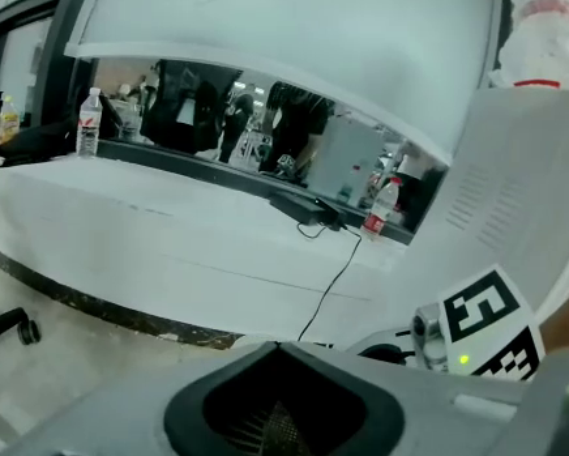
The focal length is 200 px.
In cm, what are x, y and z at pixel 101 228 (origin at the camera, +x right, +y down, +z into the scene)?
(-37.2, -0.8, 31.3)

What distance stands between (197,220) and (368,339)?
32.6cm

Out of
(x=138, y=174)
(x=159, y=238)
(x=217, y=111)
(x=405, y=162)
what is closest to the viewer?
(x=159, y=238)

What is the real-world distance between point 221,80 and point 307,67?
11.73 inches

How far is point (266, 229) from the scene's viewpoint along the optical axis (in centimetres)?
40.5

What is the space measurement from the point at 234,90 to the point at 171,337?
82.1cm

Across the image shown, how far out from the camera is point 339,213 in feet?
1.707

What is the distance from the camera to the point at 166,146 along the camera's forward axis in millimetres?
666

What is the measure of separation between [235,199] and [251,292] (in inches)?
9.93

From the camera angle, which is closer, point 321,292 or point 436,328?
point 436,328

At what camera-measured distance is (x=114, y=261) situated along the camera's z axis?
0.343 m

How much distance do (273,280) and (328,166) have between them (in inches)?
22.25

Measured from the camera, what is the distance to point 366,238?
607mm

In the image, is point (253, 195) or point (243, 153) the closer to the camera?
point (253, 195)

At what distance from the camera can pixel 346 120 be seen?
2.280 ft

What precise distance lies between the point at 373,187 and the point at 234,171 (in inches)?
23.54

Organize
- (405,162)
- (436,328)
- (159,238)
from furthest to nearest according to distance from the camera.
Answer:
1. (405,162)
2. (159,238)
3. (436,328)

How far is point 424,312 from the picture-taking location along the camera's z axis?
14.5cm

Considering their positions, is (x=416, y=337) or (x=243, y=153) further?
(x=243, y=153)

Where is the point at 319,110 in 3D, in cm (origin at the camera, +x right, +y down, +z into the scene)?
(12.9, -43.5, 67.6)

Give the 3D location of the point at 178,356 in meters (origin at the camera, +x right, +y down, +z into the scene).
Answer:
(-0.282, 0.336, 0.418)

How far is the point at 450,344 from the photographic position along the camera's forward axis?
10.3 centimetres

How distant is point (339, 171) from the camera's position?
0.803 metres
